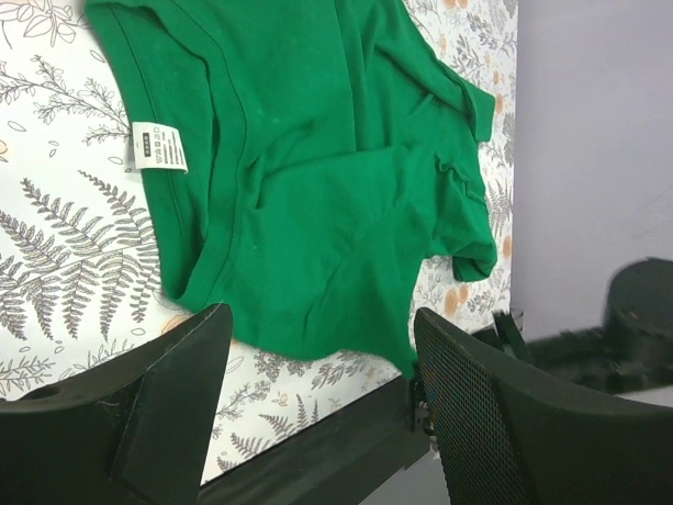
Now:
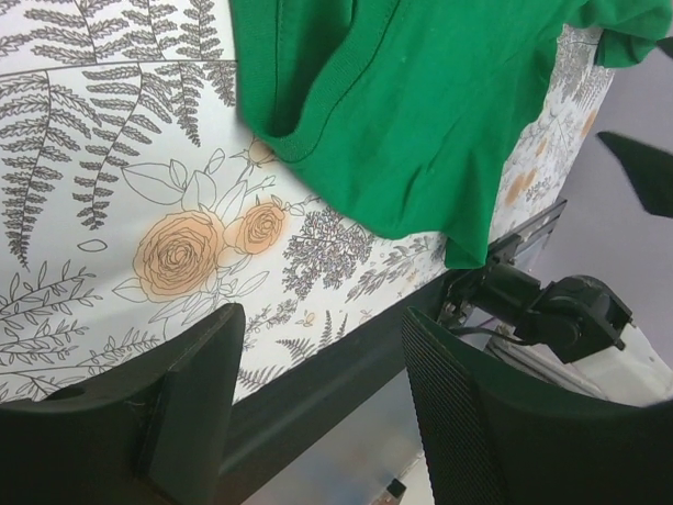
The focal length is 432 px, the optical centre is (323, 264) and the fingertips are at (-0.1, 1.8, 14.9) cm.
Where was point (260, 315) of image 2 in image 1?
[242, 390]
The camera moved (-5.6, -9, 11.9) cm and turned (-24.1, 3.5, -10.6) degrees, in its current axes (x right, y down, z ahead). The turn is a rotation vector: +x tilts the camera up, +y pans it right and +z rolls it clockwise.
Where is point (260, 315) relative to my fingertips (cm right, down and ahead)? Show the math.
Match in image 1: (242, 390)
Lens distortion: small
Without the rotation = (242, 390) rotated by (24.1, -3.5, 10.6) degrees = (212, 187)
Parallax in y = 187 - 315 = -128 px
Pixels from centre = 187 - 264 = -77 px
Depth = (focal length * move down - pixels from centre * move ahead) / parallax = (432 * (-9) - (-77) * 11.9) / (-128) = (-3888 - (-916.3)) / (-128) = -2971.7 / (-128) = 23.2 cm
Right of the camera = (x - centre x) * depth / focal length = (260 - 323) * 23.2 / 432 = -3.4 cm
Down from the camera = (y - centre y) * depth / focal length = (315 - 264) * 23.2 / 432 = 2.7 cm
From the fingertips = (right, down, depth) - fingertips = (-3.4, 2.7, 23.2) - (-0.1, 1.8, 14.9) = (-3.3, 0.9, 8.3) cm
Between the fingers? no
